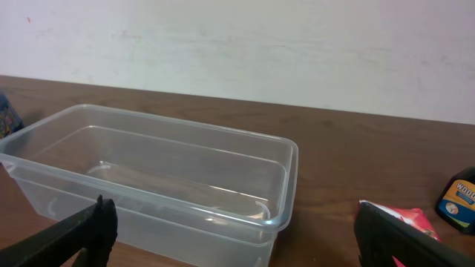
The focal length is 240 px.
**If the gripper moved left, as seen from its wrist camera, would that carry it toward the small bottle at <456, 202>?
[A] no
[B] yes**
[A]

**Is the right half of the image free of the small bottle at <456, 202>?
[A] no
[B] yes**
[A]

